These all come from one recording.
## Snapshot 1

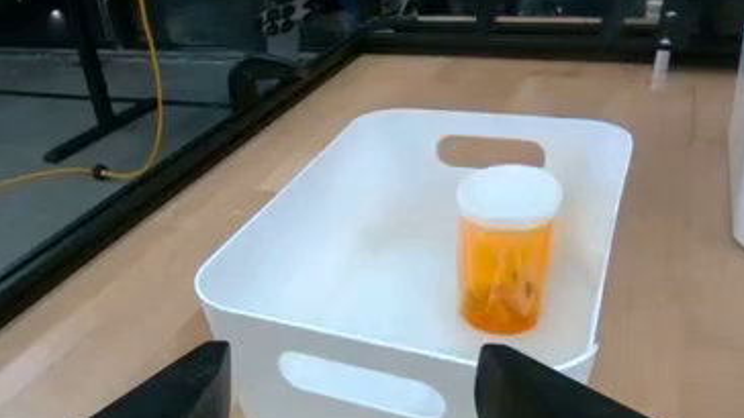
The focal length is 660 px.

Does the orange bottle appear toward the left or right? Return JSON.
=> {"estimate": "right"}
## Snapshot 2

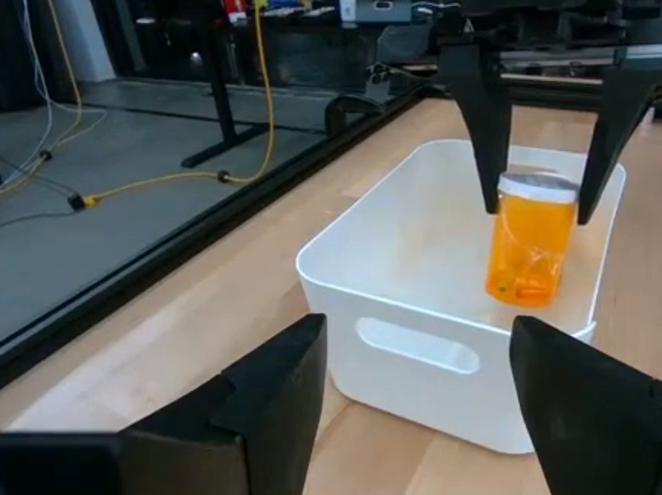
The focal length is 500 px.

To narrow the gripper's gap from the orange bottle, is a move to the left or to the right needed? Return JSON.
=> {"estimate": "right"}
